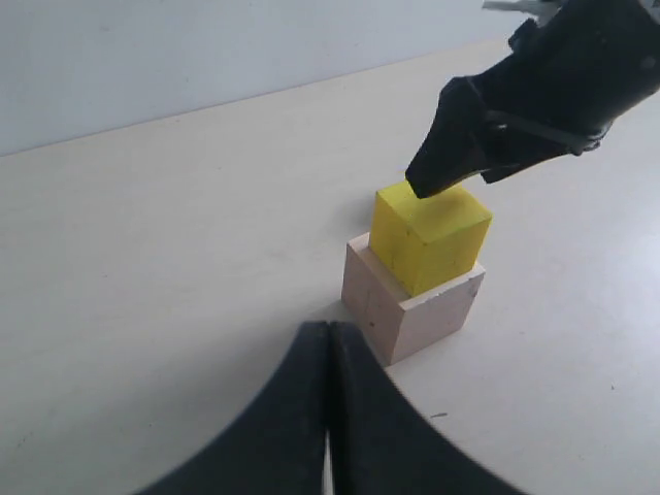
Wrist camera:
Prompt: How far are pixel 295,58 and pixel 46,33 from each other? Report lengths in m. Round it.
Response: 0.30 m

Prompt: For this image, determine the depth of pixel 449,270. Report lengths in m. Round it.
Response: 0.38 m

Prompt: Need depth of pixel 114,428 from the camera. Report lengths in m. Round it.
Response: 0.38 m

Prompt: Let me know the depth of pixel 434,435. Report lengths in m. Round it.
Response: 0.07 m

